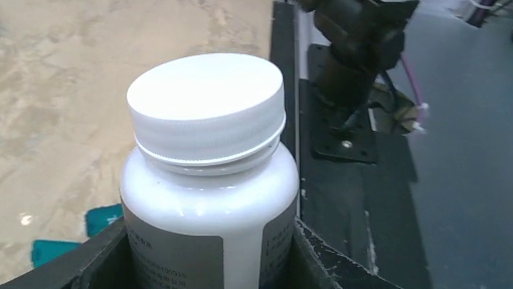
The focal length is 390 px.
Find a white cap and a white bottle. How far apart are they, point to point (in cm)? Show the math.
White cap: at (204, 109), depth ≈ 8.5 cm
White bottle: at (209, 177), depth ≈ 9.0 cm
Difference in the image plane ≈ 1.5 cm
Depth difference = 9.0 − 8.5 = 0.5 cm
Total distance = √(difference in the image plane² + depth difference²) = √(1.5² + 0.5²) = 1.6 cm
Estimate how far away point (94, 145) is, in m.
0.39
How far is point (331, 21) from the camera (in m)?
0.38
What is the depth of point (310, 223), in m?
0.36
